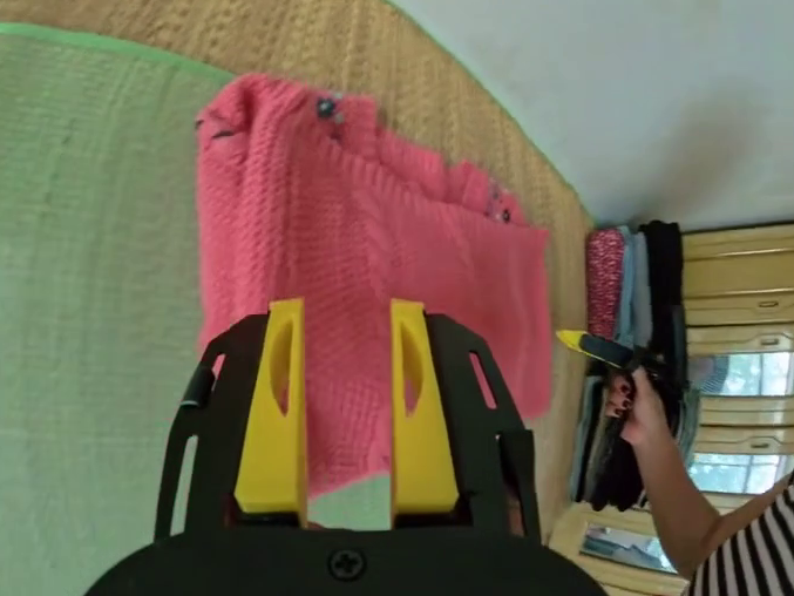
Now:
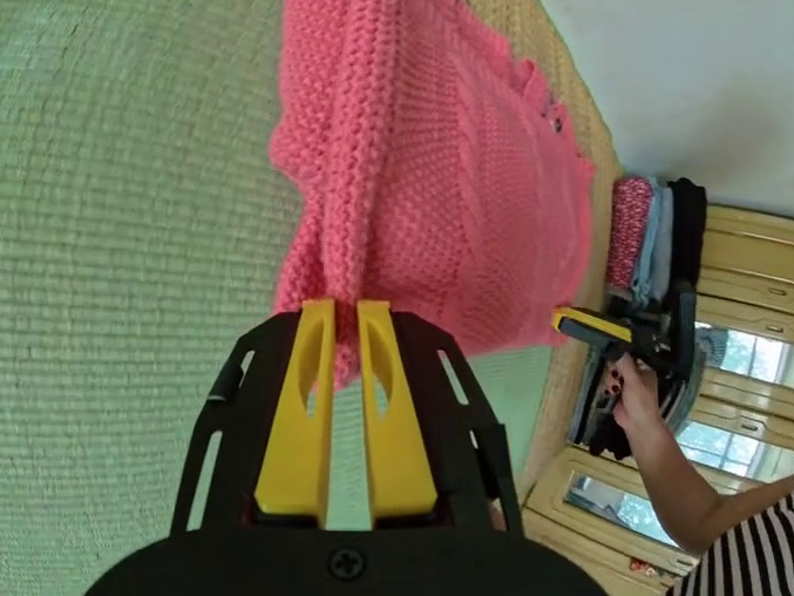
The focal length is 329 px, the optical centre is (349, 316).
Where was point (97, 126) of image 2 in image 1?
[68, 346]
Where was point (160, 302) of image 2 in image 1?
[135, 468]
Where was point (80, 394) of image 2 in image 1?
[86, 530]
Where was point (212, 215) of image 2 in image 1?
[165, 403]
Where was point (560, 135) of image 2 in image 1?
[508, 224]
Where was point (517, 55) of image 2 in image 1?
[455, 159]
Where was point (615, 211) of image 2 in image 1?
[589, 268]
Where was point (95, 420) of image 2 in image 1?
[99, 546]
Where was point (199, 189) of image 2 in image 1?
[152, 386]
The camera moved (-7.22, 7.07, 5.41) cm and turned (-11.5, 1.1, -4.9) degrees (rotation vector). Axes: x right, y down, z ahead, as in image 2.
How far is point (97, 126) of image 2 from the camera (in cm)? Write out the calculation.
Same point in image 1: (68, 346)
Lens distortion: too large to triangulate
Estimated depth ≈ 13.1 cm
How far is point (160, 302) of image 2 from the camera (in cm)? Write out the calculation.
Same point in image 1: (135, 468)
Lens distortion: too large to triangulate
Estimated depth ≈ 17.8 cm
